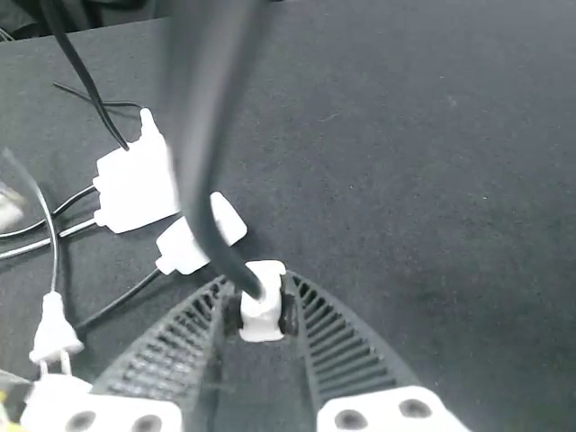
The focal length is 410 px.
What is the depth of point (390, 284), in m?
0.23
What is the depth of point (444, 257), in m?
0.23
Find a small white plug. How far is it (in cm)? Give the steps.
Position in the image: (57, 341)
Endpoints: (37, 330), (79, 340)
Span in the image = √((79 - 37)² + (340 - 330)²) = 43 px
Actual span ≈ 2.2 cm
Depth = focal length × actual span / span in the image = 410 × 2.2 / 43 = 21.0 cm
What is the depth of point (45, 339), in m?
0.22
